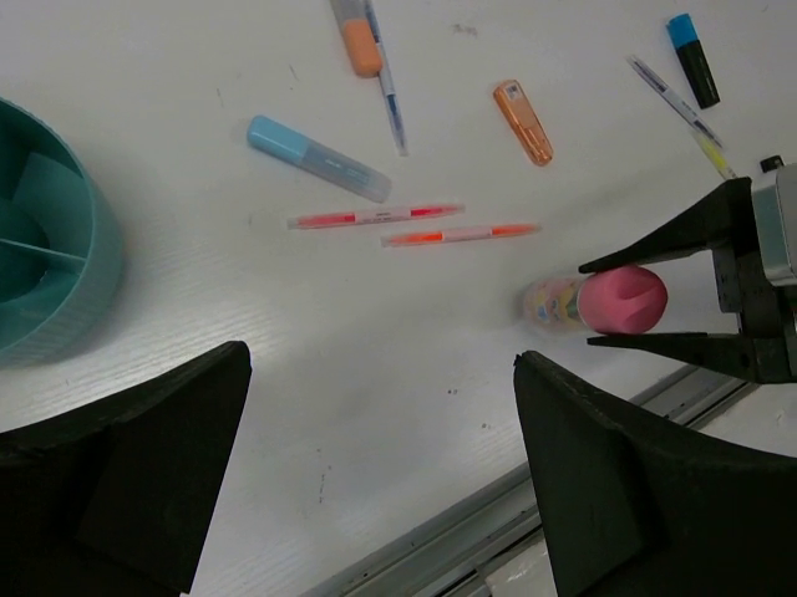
In which direction and by how much should the end effector translate sideways to align with the light blue marker at column 272, row 137? [mm] No need to be exact. Answer in JSON. Use signs: + is right.
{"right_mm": -93}
The gripper tips — how far from the thin blue pen at column 386, row 80? [mm] No need to be exact. Answer in JSON.
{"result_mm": 346}
With 100 mm more along my pointing direction, would I still be short of the light blue marker at column 272, row 137? Answer in JSON.
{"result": true}
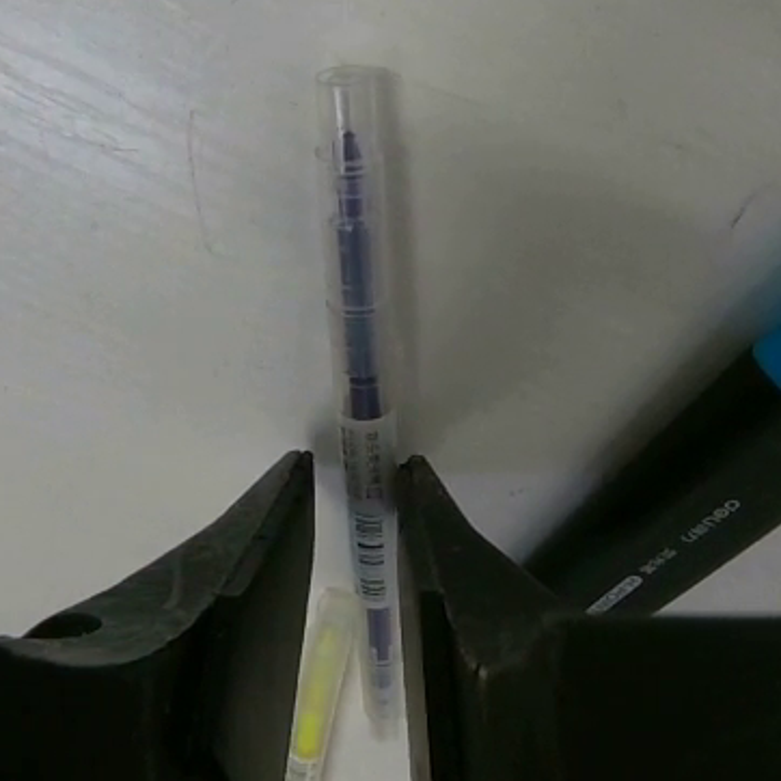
The gripper tips — how far from the blue pen at column 350, row 89? [mm] No need to be exact. Answer in JSON.
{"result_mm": 67}
